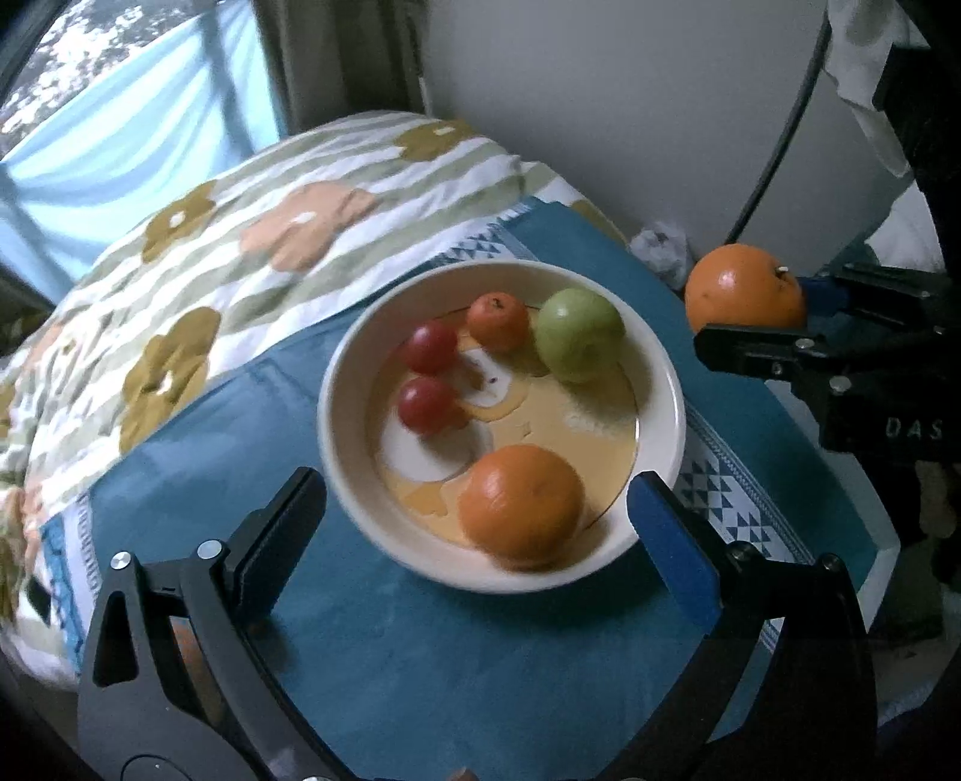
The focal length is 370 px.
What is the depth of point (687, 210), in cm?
64.4
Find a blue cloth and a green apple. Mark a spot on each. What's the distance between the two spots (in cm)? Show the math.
Blue cloth: at (418, 679), depth ≈ 13.8 cm
Green apple: at (578, 329), depth ≈ 19.3 cm
Difference across the image ≈ 19.9 cm
Depth difference = 19.3 - 13.8 = 5.5 cm
Total distance = √(difference across the image² + depth difference²) = √(19.9² + 5.5²) = 20.6 cm
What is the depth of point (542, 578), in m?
0.140
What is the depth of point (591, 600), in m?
0.160
